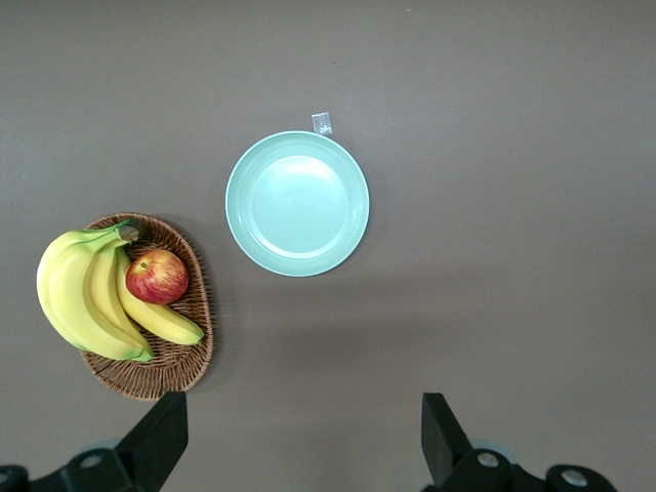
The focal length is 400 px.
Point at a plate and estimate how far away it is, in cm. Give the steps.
Location: (297, 195)
Endpoints: (297, 131), (297, 276)
Apparent size = 276 − 131 = 145 px
Real size ≈ 19.7 cm
Depth = focal length × real size / apparent size = 400 × 19.7 / 145 = 54.3 cm
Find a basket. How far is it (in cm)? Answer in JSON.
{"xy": [176, 366], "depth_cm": 58.6}
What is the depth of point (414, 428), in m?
0.60
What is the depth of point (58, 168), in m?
0.57
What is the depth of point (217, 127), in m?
0.55
